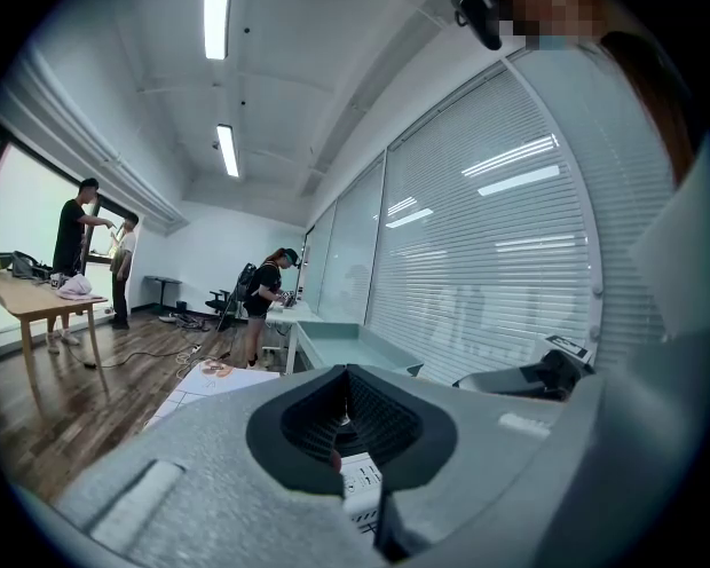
Query: Tell me how far into the scene point column 410, row 369 sits, measured from the camera.
Options: 0.03 meters | 0.06 meters | 0.22 meters | 0.11 meters
Result: 0.22 meters
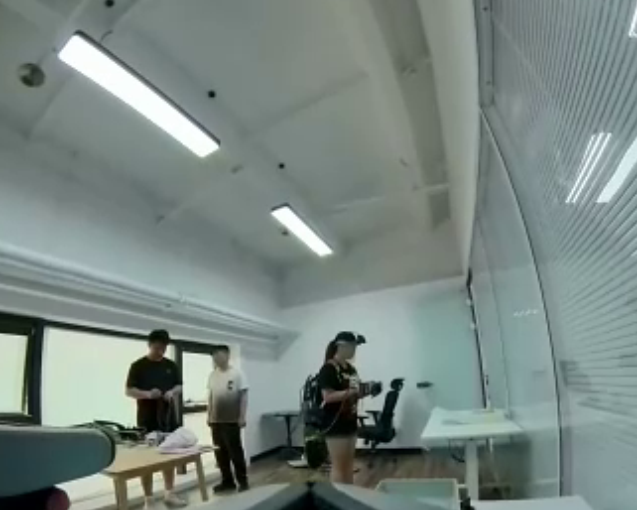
Query: Tell me how far into the scene point column 497, row 344 sits, measured from the camera.
Options: 1.34 meters | 2.18 meters
Result: 2.18 meters
